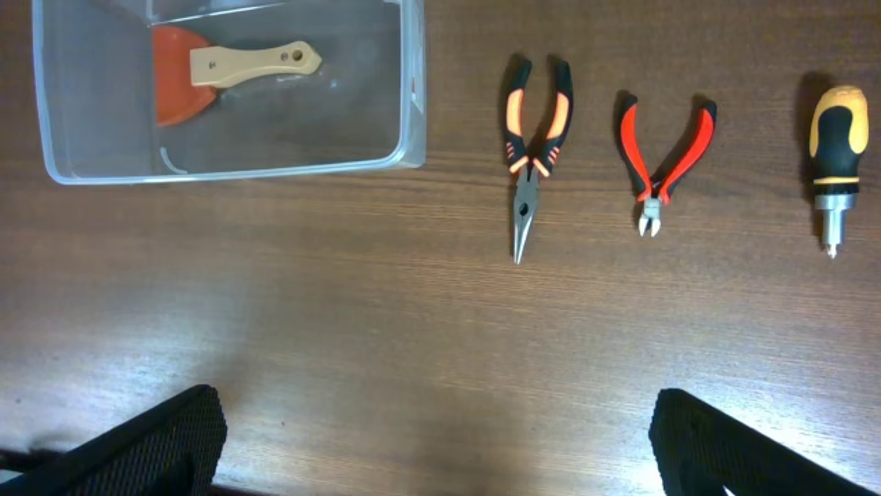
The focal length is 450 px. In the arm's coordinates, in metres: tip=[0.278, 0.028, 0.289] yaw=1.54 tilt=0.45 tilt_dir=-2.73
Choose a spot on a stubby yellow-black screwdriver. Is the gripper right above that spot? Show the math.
Stubby yellow-black screwdriver: at (840, 130)
Going straight down, the gripper lands at: (508, 278)
Offset right in the picture ≈ 0.230 m
Offset up in the picture ≈ 0.112 m
Picture right, in the arm's axes = (cos(yaw), sin(yaw)) = (cos(1.54), sin(1.54)) = (0.031, 1.000)
Picture up, in the arm's axes = (-sin(yaw), cos(yaw)) = (-1.000, 0.031)
Move = offset right × picture right + offset up × picture up = 0.230 × (0.031, 1.000) + 0.112 × (-1.000, 0.031) = (-0.105, 0.233) m
New position = tip + move = (0.278, 0.028) + (-0.105, 0.233) = (0.173, 0.261) m
Distance to move = √((-0.105)² + 0.233²) = 0.256 m
Lined up (within 0.02 m)? 0.256 ≥ 0.02, so no
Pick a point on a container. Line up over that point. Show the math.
Container: at (332, 121)
Going straight down, the gripper lands at: (508, 278)
Offset right in the picture ≈ -0.164 m
Offset up in the picture ≈ 0.143 m
Picture right, in the arm's axes = (cos(yaw), sin(yaw)) = (cos(1.54), sin(1.54)) = (0.031, 1.000)
Picture up, in the arm's axes = (-sin(yaw), cos(yaw)) = (-1.000, 0.031)
Move = offset right × picture right + offset up × picture up = -0.164 × (0.031, 1.000) + 0.143 × (-1.000, 0.031) = (-0.148, -0.160) m
New position = tip + move = (0.278, 0.028) + (-0.148, -0.160) = (0.130, -0.132) m
Distance to move = √((-0.148)² + (-0.160)²) = 0.218 m
Lined up before moving (within 0.02 m)? 0.218 ≥ 0.02, so no
